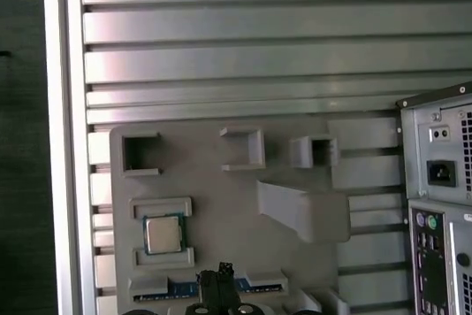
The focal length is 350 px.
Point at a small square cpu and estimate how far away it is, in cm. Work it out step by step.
Pixel: (163, 231)
Endpoints: (144, 236), (184, 232)
Size in the image = √((184 - 144)² + (236 - 232)²) = 40 px
Real size ≈ 3.7 cm
Distance = focal length × real size / size in the image = 350 × 3.7 / 40 = 32.4 cm
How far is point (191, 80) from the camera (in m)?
0.35
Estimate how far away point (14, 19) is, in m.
1.19
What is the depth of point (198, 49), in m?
0.35
